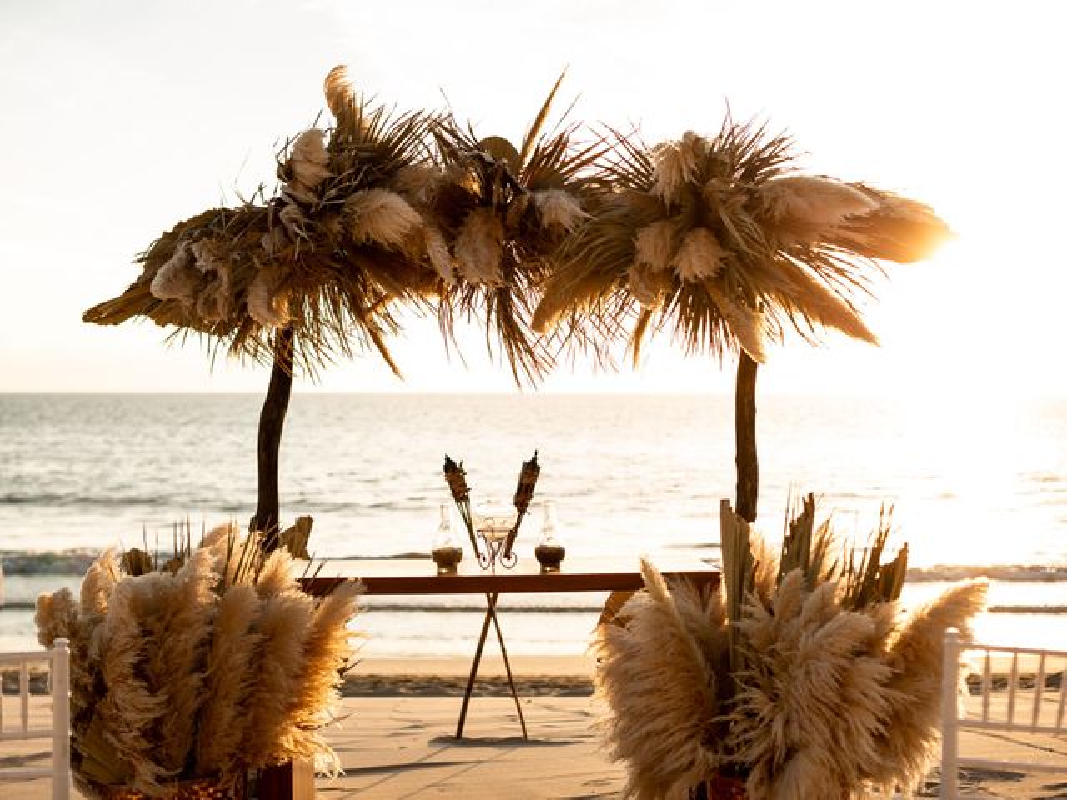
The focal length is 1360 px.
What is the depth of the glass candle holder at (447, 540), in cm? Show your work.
Endpoints: (445, 504), (445, 575)
Real span ≈ 27.1 cm
Span in the image = 575 - 504 = 71 px
Depth = focal length * real span / span in the image = 1360 * 27.1 / 71 = 519.1 cm
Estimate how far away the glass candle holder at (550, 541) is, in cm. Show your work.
Endpoints: (543, 507), (561, 568)
Real span ≈ 24.6 cm
Span in the image = sqrt((561 - 543)^2 + (568 - 507)^2) = 64 px
Depth = focal length * real span / span in the image = 1360 * 24.6 / 64 = 522.8 cm
